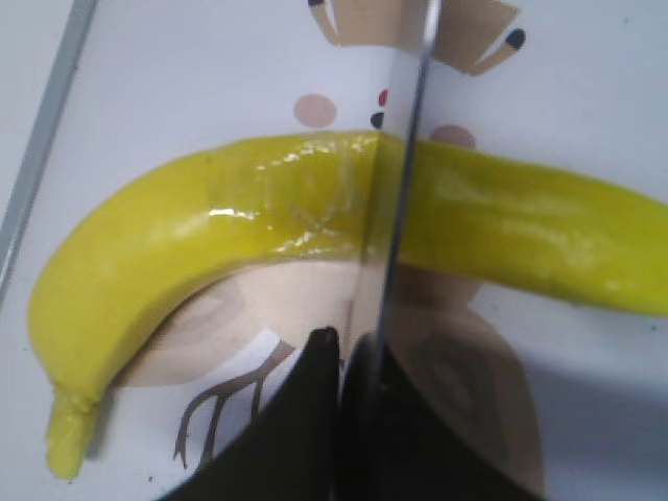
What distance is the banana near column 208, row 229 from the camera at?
Roughly 5.1 inches from the viewpoint.

